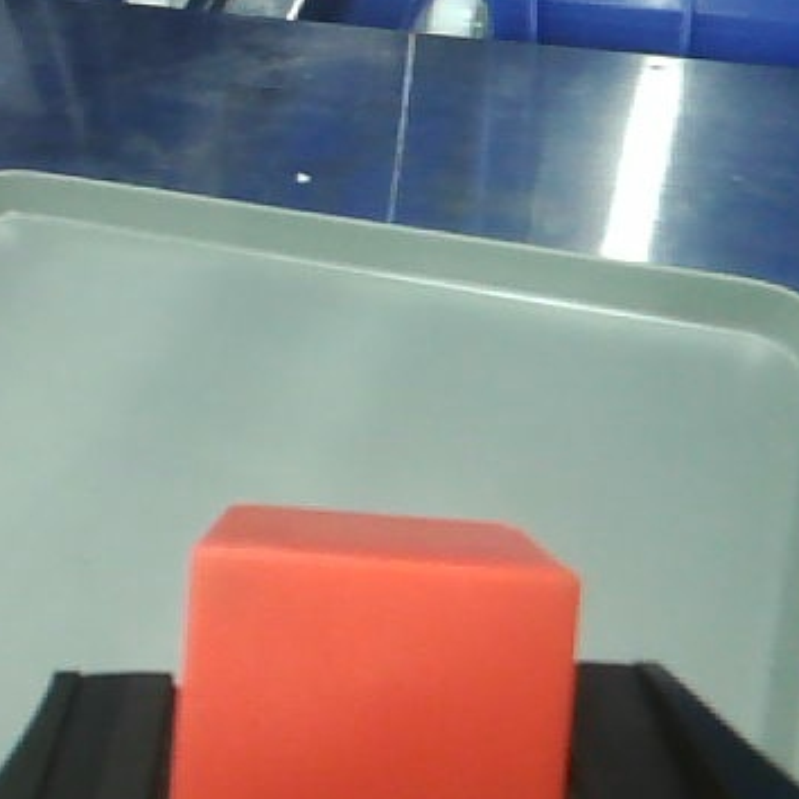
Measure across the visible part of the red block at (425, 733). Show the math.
Physical size: about 3.3 cm
Opposite edges: (174, 716), (570, 743)
Size in pixels = sqrt((570 - 174)^2 + (743 - 716)^2) = 397 px
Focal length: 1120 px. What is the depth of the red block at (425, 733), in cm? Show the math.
Distance from the camera = focal length * physical size / size in pixels = 1120 * 3.3 / 397 = 9.3 cm
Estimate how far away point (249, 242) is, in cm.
40.2
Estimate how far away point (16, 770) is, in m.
0.09
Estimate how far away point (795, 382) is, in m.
0.34
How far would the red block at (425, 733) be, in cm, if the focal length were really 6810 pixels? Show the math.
Distance from the camera = focal length * physical size / size in pixels = 6810 * 3.3 / 397 = 56.6 cm
